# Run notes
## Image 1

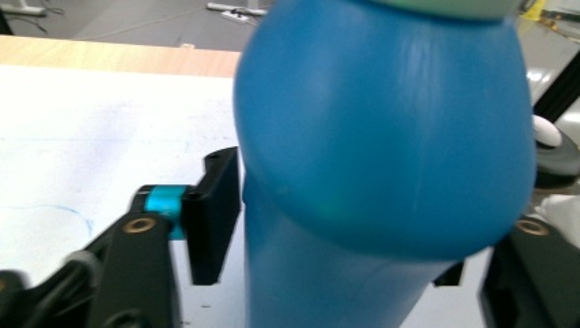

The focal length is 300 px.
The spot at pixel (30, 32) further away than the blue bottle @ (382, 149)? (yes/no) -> yes
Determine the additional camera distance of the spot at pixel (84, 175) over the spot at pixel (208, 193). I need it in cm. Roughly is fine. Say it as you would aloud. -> fifteen centimetres
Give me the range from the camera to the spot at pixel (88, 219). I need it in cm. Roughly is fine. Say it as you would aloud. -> twenty centimetres
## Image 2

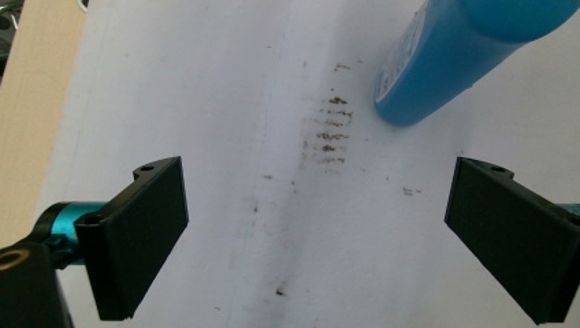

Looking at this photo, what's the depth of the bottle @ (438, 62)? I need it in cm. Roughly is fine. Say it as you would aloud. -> sixteen centimetres
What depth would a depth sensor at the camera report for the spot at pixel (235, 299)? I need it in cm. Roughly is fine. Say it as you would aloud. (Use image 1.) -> eighteen centimetres
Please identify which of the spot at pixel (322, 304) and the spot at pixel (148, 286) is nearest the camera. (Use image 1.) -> the spot at pixel (148, 286)
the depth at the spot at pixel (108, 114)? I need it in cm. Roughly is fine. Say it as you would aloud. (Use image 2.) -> twenty-nine centimetres
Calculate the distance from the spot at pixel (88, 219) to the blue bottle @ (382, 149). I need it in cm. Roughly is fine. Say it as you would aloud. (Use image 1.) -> twenty-two centimetres
